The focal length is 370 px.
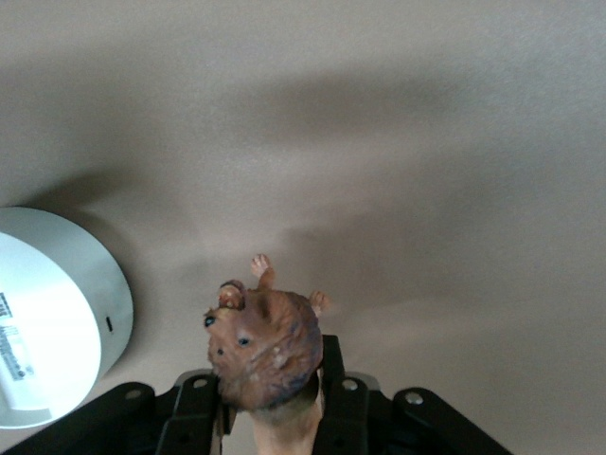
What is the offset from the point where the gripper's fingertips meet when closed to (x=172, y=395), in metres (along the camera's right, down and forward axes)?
(-0.032, -0.010, -0.048)

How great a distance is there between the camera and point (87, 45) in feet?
0.594

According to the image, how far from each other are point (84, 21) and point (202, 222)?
11.3 centimetres

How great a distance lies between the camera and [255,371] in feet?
0.349

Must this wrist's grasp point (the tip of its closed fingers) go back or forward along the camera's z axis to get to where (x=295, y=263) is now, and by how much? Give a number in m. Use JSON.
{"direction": "forward", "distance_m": 0.047}

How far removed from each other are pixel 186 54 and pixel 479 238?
184 millimetres

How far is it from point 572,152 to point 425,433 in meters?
0.174

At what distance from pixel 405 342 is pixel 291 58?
17.4 cm

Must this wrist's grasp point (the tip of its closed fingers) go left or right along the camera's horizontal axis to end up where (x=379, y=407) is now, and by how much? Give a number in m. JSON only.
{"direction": "right", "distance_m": 0.033}

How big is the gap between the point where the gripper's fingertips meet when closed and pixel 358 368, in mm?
82

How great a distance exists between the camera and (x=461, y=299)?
21.6cm

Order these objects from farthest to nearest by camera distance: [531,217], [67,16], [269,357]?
[531,217] > [67,16] > [269,357]

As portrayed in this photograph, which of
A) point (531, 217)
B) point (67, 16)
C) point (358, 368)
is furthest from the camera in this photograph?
point (358, 368)

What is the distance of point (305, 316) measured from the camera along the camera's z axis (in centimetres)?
12.0

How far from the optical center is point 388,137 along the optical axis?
0.192m

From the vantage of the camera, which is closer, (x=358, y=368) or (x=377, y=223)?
(x=377, y=223)

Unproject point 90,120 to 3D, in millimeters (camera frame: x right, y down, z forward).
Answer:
(-113, -58, 191)

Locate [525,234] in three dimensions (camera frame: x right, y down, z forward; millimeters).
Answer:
(124, 2, 205)

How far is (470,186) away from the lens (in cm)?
19.8

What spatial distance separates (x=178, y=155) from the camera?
195 millimetres

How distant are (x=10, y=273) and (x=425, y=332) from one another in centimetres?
22.5

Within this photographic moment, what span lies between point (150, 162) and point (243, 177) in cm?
5.1

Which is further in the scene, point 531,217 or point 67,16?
point 531,217

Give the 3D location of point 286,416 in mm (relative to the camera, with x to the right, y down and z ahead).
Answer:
(-7, 61, 121)

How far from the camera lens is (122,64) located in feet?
0.602

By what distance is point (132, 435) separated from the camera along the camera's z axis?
10.3 centimetres

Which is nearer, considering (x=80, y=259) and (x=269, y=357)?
(x=269, y=357)
